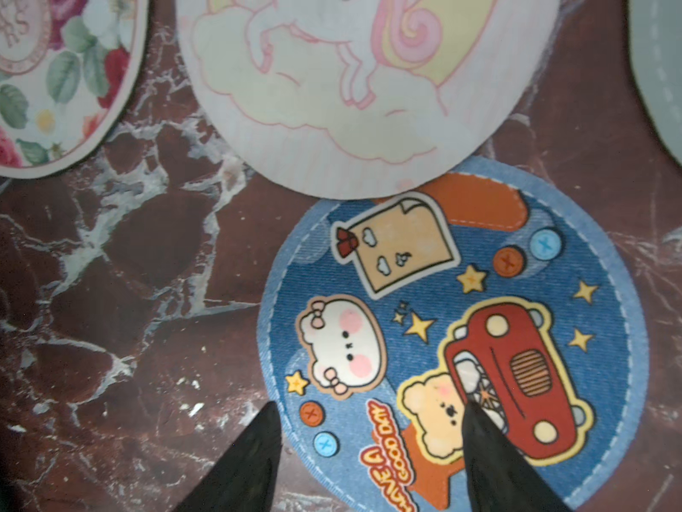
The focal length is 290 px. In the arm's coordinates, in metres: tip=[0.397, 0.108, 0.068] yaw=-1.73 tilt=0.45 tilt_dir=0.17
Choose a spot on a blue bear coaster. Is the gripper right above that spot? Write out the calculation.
Blue bear coaster: pixel (448, 294)
Spot straight below the gripper: (385, 355)
Offset right in the picture ≈ 0.030 m
Offset up in the picture ≈ 0.030 m
Picture right, in the arm's axes = (cos(yaw), sin(yaw)) = (cos(-1.73), sin(-1.73)) = (-0.159, -0.987)
Picture up, in the arm's axes = (-sin(yaw), cos(yaw)) = (0.987, -0.159)
Move = offset right × picture right + offset up × picture up = 0.030 × (-0.159, -0.987) + 0.030 × (0.987, -0.159) = (0.025, -0.034) m
Target = tip + move = (0.397, 0.108) + (0.025, -0.034) = (0.422, 0.074) m
Length of the move = √(0.025² + (-0.034)²) = 0.042 m
Lined up (within 0.02 m)? 0.042 ≥ 0.02, so no
